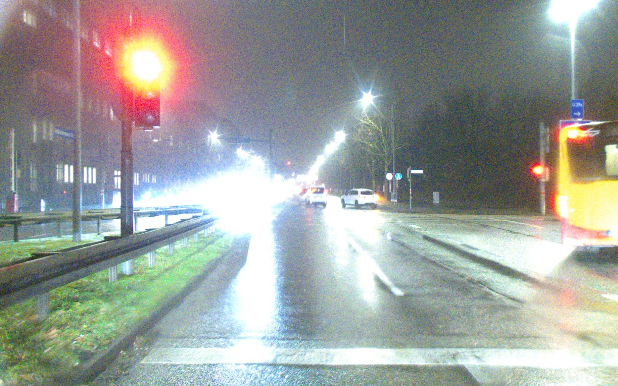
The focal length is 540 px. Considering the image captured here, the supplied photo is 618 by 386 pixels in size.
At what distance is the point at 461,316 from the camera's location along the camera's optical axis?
22.9 feet

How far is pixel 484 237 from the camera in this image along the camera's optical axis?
17559 mm

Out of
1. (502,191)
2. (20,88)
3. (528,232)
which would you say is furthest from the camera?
(502,191)

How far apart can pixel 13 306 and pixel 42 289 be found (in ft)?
1.72

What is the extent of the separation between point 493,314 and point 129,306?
4617mm

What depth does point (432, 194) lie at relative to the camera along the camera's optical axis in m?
61.1

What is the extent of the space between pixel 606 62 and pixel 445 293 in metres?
21.6

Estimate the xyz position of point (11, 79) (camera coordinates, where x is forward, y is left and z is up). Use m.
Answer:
(44.57, 24.20, 8.84)

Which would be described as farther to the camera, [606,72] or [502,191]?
[502,191]

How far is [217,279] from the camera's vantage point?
31.3ft

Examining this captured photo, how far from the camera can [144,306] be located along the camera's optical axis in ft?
20.9

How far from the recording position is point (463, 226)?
22181 mm

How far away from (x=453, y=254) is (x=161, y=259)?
6959 millimetres

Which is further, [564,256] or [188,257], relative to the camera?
[564,256]

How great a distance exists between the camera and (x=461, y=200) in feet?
181

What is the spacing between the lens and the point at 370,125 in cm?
5846

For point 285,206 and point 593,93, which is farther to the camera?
point 285,206

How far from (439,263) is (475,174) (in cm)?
5187

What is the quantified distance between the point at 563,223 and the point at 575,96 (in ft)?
52.4

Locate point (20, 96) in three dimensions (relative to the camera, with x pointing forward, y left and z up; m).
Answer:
(46.02, 24.25, 7.78)

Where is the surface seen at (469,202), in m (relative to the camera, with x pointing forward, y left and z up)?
(53.23, -15.83, -0.85)

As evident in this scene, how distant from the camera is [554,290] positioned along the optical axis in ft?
27.7

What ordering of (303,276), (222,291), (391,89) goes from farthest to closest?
1. (391,89)
2. (303,276)
3. (222,291)
